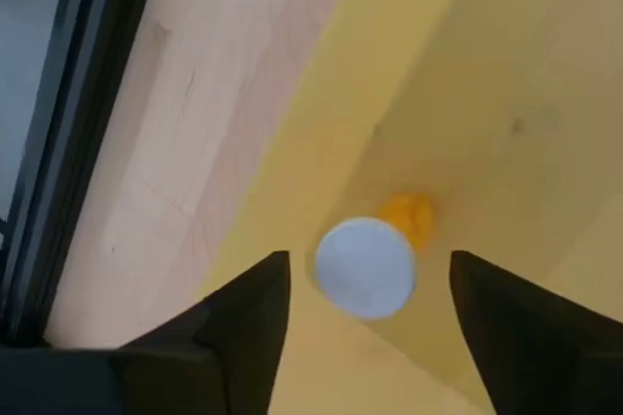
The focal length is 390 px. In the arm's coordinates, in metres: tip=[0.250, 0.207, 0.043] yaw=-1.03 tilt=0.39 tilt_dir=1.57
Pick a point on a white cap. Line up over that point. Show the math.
White cap: at (364, 254)
Going straight down, the gripper lands at: (373, 270)
Offset right in the picture ≈ 0.002 m
Offset up in the picture ≈ 0.008 m
Picture right, in the arm's axes = (cos(yaw), sin(yaw)) = (cos(-1.03), sin(-1.03)) = (0.515, -0.857)
Picture up, in the arm's axes = (-sin(yaw), cos(yaw)) = (0.857, 0.515)
Move = offset right × picture right + offset up × picture up = 0.002 × (0.515, -0.857) + 0.008 × (0.857, 0.515) = (0.008, 0.002) m
New position = tip + move = (0.250, 0.207) + (0.008, 0.002) = (0.258, 0.209) m
Length of the move = √(0.008² + 0.002²) = 0.008 m
Lined up to begin with (within 0.02 m)? 0.008 < 0.02, so yes
